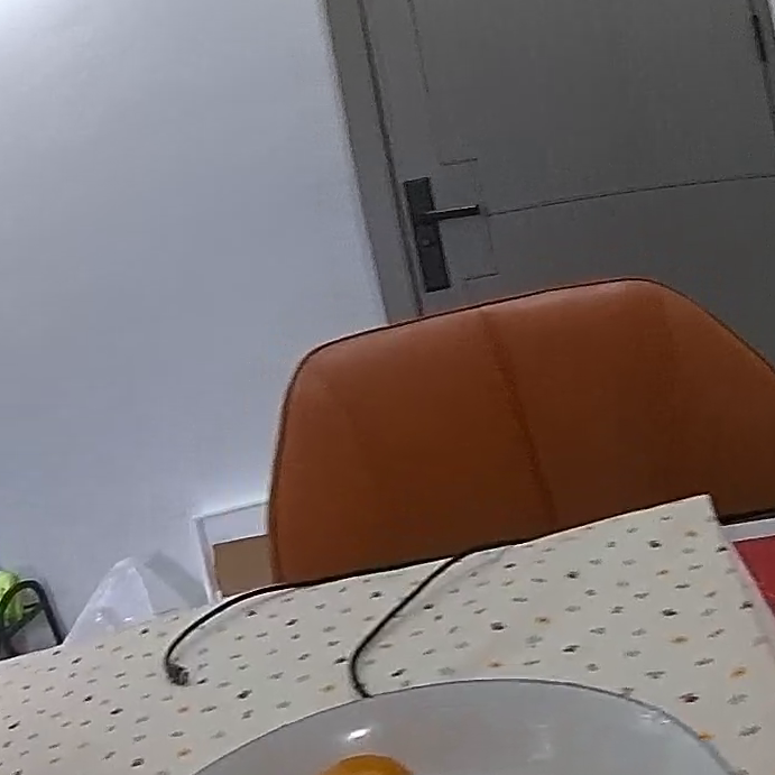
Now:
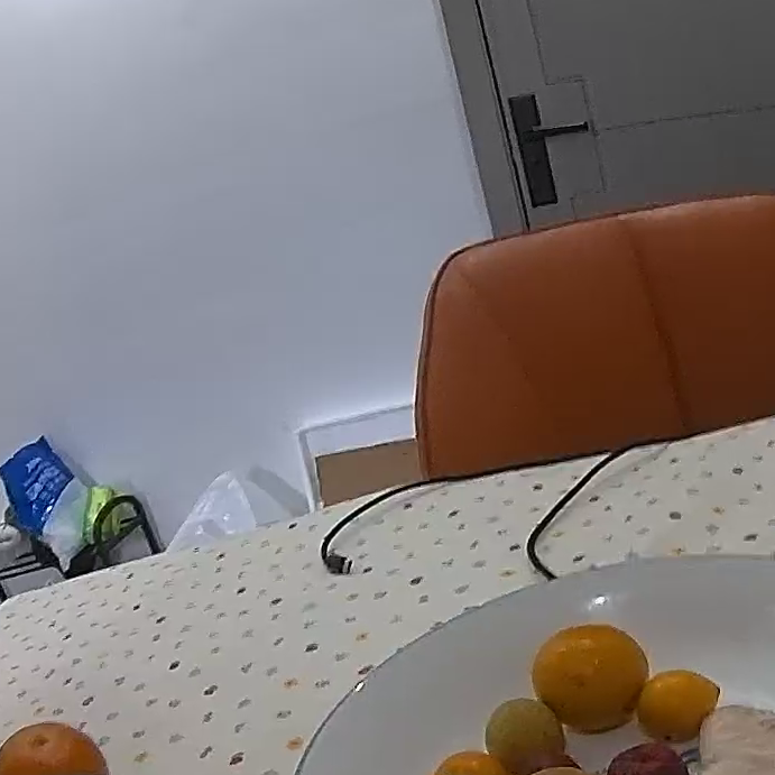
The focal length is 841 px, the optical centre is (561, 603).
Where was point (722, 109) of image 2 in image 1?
[615, 190]
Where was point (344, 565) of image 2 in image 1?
[182, 676]
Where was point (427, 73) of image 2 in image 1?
[325, 156]
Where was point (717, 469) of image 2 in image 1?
[550, 574]
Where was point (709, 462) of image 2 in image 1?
[544, 567]
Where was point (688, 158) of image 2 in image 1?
[580, 241]
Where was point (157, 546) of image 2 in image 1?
[59, 633]
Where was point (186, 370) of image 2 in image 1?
[87, 455]
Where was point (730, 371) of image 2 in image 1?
[591, 465]
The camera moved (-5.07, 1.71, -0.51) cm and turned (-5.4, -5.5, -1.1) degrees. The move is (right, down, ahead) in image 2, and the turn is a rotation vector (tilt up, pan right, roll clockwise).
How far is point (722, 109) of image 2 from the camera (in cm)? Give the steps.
Same point in image 1: (615, 190)
Lens distortion: too large to triangulate
Estimated depth ≈ 143.2 cm
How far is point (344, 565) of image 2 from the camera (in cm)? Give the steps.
Same point in image 1: (182, 676)
Lens distortion: too large to triangulate
Estimated depth ≈ 48.2 cm
